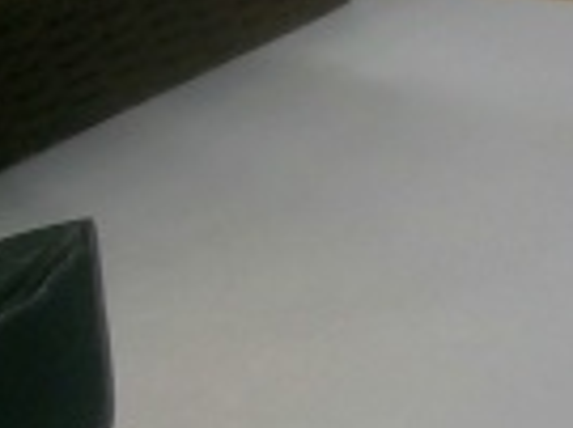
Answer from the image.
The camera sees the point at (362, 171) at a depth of thirty-eight centimetres.
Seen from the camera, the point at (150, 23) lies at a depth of forty-eight centimetres.
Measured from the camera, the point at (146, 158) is forty-three centimetres away.
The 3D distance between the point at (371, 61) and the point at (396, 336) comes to twenty-two centimetres.
